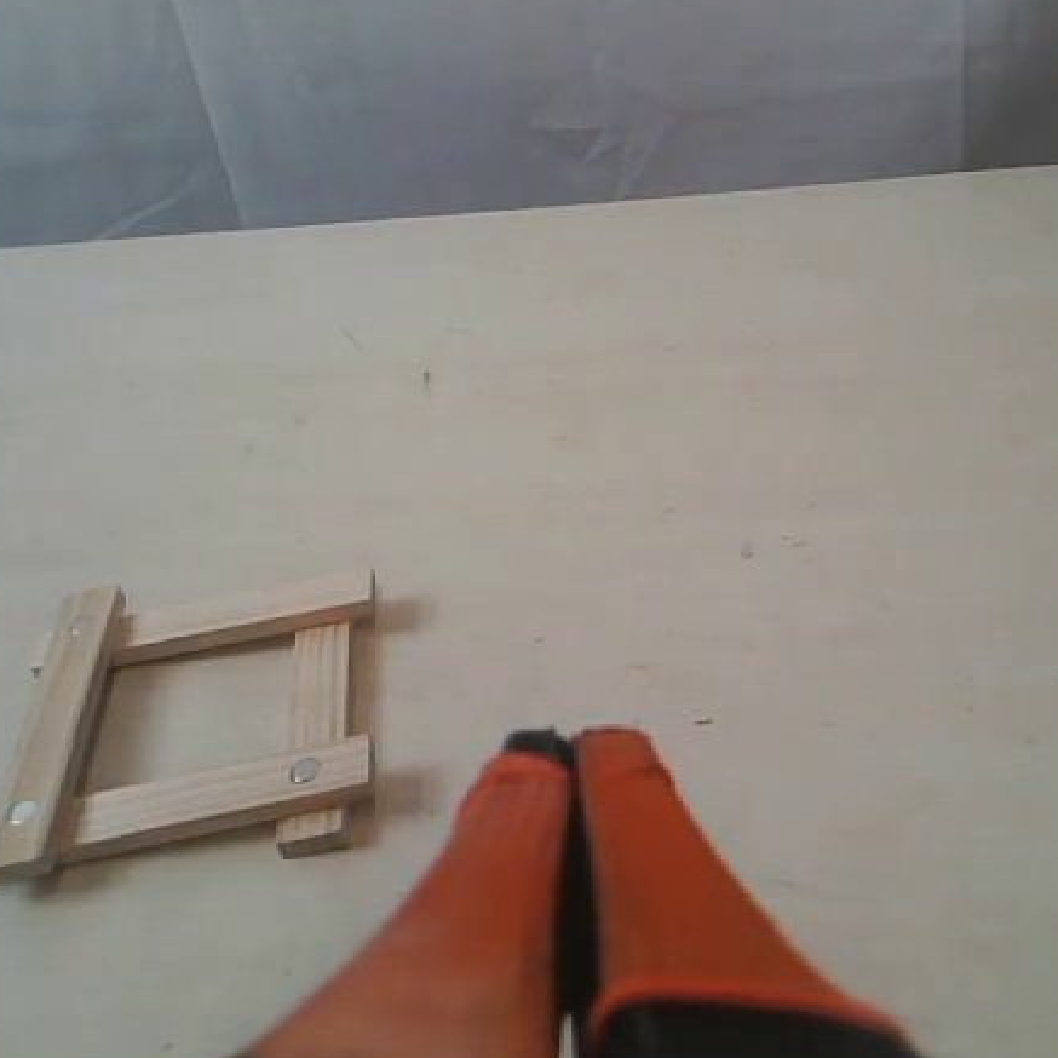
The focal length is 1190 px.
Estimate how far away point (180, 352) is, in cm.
57.0
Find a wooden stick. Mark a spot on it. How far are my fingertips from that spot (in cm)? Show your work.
Where the fingertips would meet: at (577, 818), depth ≈ 12.0 cm
Wooden stick: at (18, 834), depth ≈ 32.2 cm
Ahead = object depth − fingertip depth = 32.2 − 12.0 = 20.2 cm
Right of the fingertips ≈ -15.1 cm
Down from the fingertips ≈ 5.7 cm
Distance = √(ahead² + right² + down²) = √(20.2² + (-15.1)² + 5.7²) = 25.9 cm
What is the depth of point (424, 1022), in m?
0.07
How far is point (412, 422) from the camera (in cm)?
50.2
